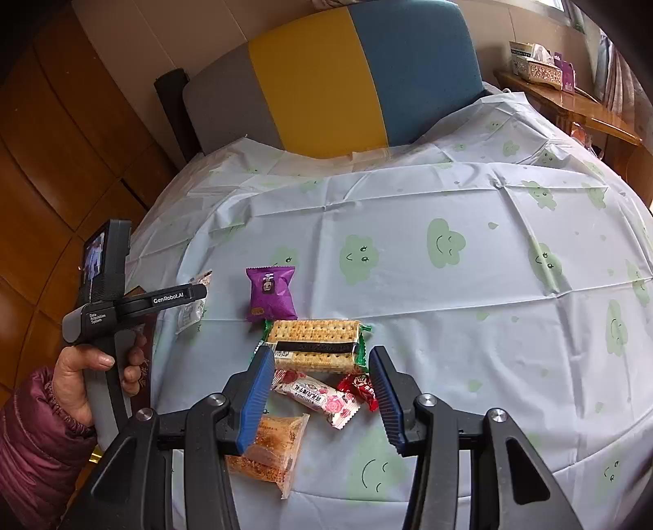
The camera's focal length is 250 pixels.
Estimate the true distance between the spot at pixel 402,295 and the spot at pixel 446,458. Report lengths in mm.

191

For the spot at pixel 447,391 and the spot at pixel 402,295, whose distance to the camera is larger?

spot at pixel 402,295

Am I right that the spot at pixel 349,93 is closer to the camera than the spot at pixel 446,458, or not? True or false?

false

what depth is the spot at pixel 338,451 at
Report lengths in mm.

169

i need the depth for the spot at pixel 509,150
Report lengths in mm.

382

